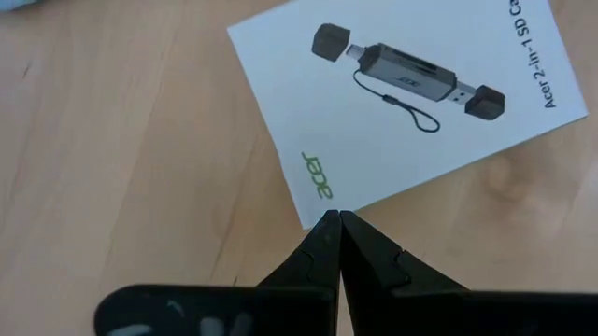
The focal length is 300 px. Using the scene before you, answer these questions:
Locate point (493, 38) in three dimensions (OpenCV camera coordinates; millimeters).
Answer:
(69, -48, 108)

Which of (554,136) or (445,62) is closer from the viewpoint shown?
(445,62)

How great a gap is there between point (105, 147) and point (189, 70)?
4.9 centimetres

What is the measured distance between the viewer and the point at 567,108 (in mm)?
108

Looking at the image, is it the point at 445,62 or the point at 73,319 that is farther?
the point at 73,319

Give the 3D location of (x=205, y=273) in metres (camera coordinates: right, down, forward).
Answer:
(-0.042, 0.044, 0.130)

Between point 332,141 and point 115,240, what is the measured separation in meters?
0.10

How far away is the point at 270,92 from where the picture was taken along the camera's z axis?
114 millimetres

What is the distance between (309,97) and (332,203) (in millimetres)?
41

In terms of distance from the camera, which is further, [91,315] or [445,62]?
[91,315]

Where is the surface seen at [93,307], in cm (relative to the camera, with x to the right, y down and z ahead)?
(-9.0, 5.9, 13.0)

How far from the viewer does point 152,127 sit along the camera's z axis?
12.7 centimetres

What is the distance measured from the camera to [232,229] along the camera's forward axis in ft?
0.42

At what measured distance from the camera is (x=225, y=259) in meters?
0.13

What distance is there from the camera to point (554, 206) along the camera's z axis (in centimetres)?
13.1

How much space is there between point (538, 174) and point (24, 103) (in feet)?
0.73

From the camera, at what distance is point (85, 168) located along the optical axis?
5.01 inches

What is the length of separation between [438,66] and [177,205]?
0.384 feet

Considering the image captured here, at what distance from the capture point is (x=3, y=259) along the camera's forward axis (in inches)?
5.05

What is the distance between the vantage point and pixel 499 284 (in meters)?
0.13

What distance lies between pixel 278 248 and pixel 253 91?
0.07m
